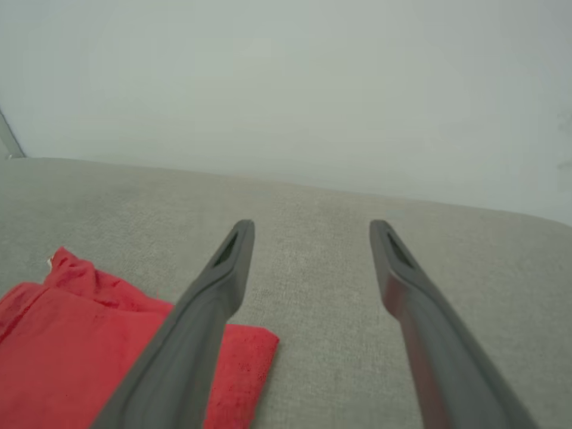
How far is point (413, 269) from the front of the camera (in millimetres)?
81

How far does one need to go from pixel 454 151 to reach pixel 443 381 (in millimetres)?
599

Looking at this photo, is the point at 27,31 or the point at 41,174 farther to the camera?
the point at 27,31

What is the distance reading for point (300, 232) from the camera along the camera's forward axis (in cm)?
36.2

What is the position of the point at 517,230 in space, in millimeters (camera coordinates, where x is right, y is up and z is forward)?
(313, -22, 368)

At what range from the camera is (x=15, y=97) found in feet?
2.66

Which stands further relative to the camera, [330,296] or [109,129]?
[109,129]

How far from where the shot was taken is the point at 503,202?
22.65 inches

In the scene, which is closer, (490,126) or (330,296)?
(330,296)

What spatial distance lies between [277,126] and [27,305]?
506 millimetres

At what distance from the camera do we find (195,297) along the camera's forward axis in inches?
3.10

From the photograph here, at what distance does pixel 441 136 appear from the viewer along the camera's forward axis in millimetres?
542

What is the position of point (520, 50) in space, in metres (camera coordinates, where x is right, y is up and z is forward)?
(0.381, 0.268, 0.433)

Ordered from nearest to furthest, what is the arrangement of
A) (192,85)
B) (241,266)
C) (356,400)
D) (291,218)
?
(241,266) → (356,400) → (291,218) → (192,85)

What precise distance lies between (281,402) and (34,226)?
14.82 inches

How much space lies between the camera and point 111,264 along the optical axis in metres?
0.32

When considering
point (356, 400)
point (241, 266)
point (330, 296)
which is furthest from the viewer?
point (330, 296)

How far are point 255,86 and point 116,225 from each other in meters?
0.38

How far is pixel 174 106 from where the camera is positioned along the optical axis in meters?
0.68

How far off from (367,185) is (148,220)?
1.464ft

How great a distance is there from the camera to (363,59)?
0.51 metres

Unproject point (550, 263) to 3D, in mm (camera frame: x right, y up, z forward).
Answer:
(311, -57, 314)

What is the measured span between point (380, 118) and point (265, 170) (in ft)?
0.93
